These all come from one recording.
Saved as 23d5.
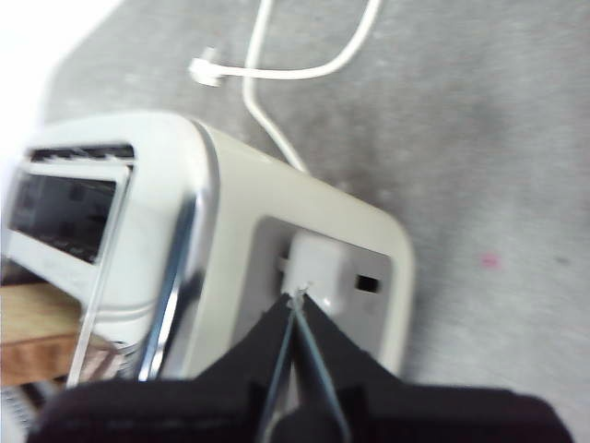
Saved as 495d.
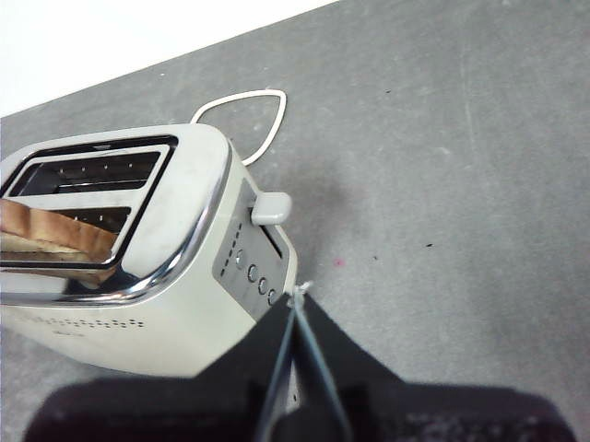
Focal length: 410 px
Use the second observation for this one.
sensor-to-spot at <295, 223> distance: 46 cm
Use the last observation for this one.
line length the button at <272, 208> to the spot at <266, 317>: 21 cm
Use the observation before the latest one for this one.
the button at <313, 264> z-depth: 16 cm
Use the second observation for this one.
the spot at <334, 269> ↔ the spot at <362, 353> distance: 32 cm
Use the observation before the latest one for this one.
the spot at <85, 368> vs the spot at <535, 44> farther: the spot at <535, 44>
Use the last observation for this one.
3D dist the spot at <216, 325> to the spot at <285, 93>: 41 cm
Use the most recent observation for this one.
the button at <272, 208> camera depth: 31 cm
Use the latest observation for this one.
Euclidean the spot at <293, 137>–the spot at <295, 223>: 14 cm
